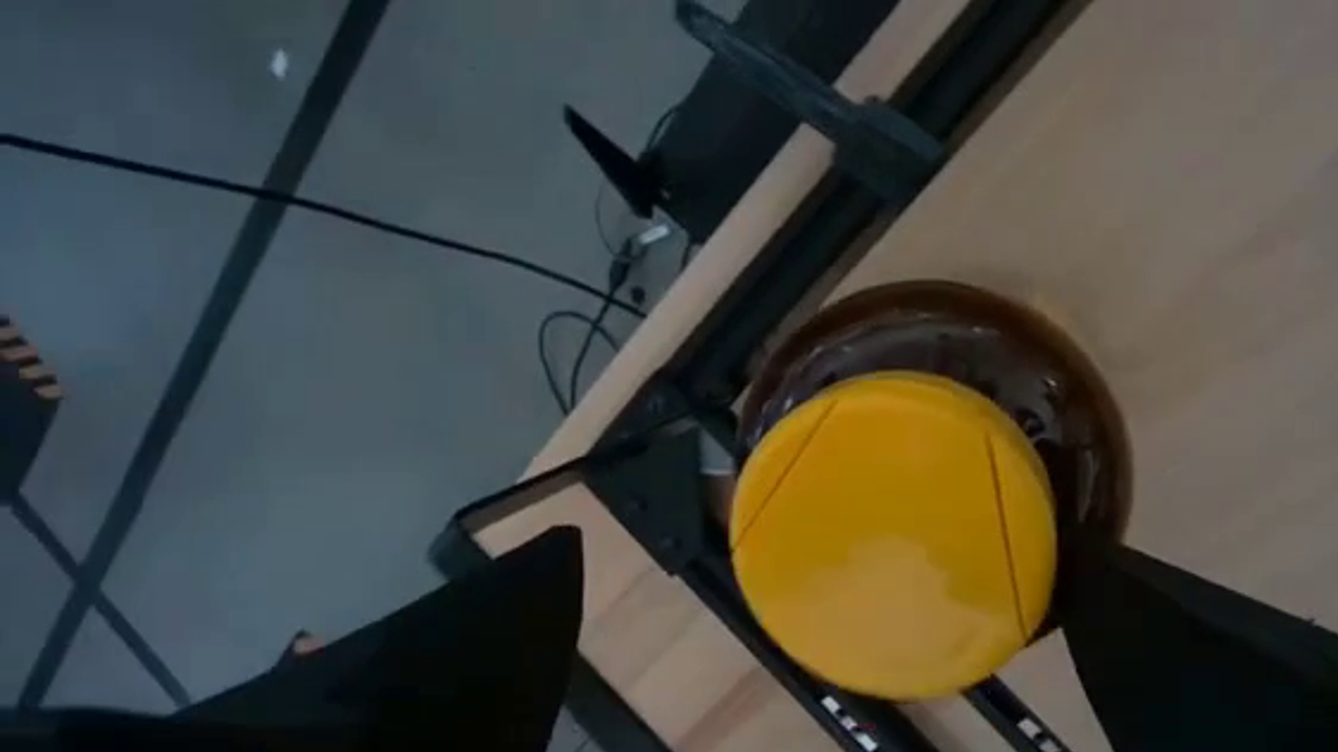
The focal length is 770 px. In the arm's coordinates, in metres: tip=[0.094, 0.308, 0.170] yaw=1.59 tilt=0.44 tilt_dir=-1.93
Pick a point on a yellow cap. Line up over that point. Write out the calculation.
Yellow cap: pixel (891, 519)
Spot straight below the gripper: (838, 570)
Offset right in the image ≈ 0.008 m
Offset up in the image ≈ 0.008 m
Image right, in the arm's axes = (cos(yaw), sin(yaw)) = (cos(1.59), sin(1.59)) = (-0.019, 1.000)
Image up, in the arm's axes = (-sin(yaw), cos(yaw)) = (-1.000, -0.019)
Move = offset right · image right + offset up · image up = 0.008 · (-0.019, 1.000) + 0.008 · (-1.000, -0.019) = (-0.008, 0.008) m
New position = tip + move = (0.094, 0.308) + (-0.008, 0.008) = (0.086, 0.316) m
Length of the move = √((-0.008)² + 0.008²) = 0.011 m
Lined up to begin with (within 0.02 m)? 0.011 < 0.02, so yes
